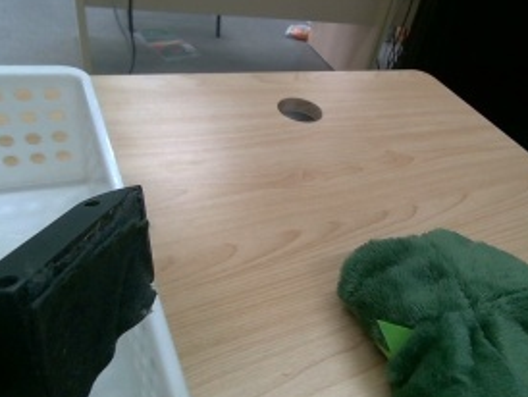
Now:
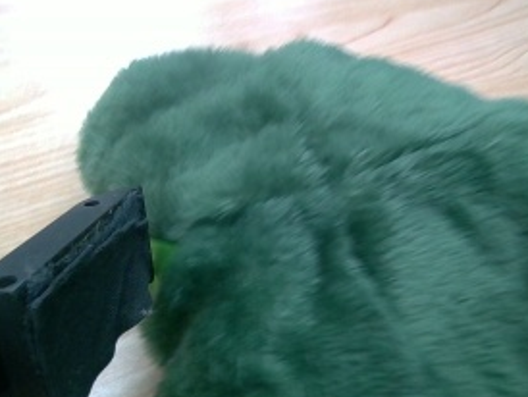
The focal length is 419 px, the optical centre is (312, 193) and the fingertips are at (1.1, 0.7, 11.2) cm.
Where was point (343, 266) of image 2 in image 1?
[481, 341]
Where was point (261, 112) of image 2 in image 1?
[438, 272]
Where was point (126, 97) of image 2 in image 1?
[371, 258]
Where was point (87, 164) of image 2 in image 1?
[348, 286]
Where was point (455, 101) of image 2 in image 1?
[522, 271]
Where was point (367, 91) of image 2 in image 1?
[481, 264]
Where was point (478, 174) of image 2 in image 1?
out of view
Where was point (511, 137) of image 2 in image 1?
out of view
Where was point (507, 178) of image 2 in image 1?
out of view
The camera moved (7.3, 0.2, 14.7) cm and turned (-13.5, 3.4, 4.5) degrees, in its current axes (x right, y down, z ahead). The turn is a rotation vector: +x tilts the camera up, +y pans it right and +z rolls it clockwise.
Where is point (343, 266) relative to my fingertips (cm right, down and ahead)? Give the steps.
Match in image 1: (481, 341)
Lens distortion: small
With the camera's turn undone = (481, 341) rotated by (13.5, -3.4, -4.5) degrees = (452, 223)
Shift in x = 452 − 343 = 109 px
Pixels from centre = 452 − 312 = 140 px
Depth = (focal length × move right − pixels from centre × move ahead) ÷ shift = (419 × 7.3 − 140 × 14.7) ÷ 109 = (3058.7 − 2058) ÷ 109 = 1000.7 ÷ 109 = 9.2 cm
Right of the camera = (x − centre x) × depth ÷ focal length = (343 − 312) × 9.2 ÷ 419 = 0.7 cm
Down from the camera = (y − centre y) × depth ÷ focal length = (266 − 193) × 9.2 ÷ 419 = 1.6 cm
Offset = (right, down, depth) − fingertips = (0.7, 1.6, 9.2) − (1.1, 0.7, 11.2) = (-0.4, 0.9, -2.0) cm
Would the fingertips close on that exact spot? yes
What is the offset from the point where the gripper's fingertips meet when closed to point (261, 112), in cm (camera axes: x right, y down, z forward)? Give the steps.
Match in image 1: (438, 272)
Lens distortion: small
With the camera's turn undone = (438, 272) rotated by (13.5, -3.4, -4.5) degrees = (412, 163)
Shift in x = 412 − 261 = 151 px
Pixels from centre = 412 − 312 = 100 px
Depth = (focal length × move right − pixels from centre × move ahead) ÷ shift = (419 × 7.3 − 100 × 14.7) ÷ 151 = (3058.7 − 1470) ÷ 151 = 1588.7 ÷ 151 = 10.5 cm
Right of the camera = (x − centre x) × depth ÷ focal length = (261 − 312) × 10.5 ÷ 419 = -1.3 cm
Down from the camera = (y − centre y) × depth ÷ focal length = (112 − 193) × 10.5 ÷ 419 = -2.0 cm
Offset = (right, down, depth) − fingertips = (-1.3, -2.0, 10.5) − (1.1, 0.7, 11.2) = (-2.4, -2.7, -0.7) cm
Would the fingertips close on that exact spot? no
